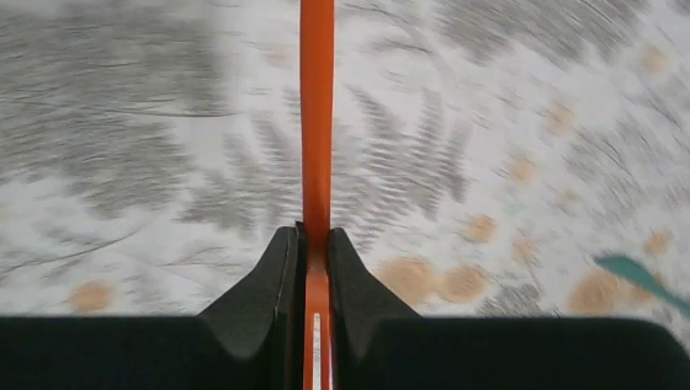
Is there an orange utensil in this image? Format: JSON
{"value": true}

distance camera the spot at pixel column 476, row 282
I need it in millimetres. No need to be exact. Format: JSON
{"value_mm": 341}

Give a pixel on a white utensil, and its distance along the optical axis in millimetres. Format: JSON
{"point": null, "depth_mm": null}

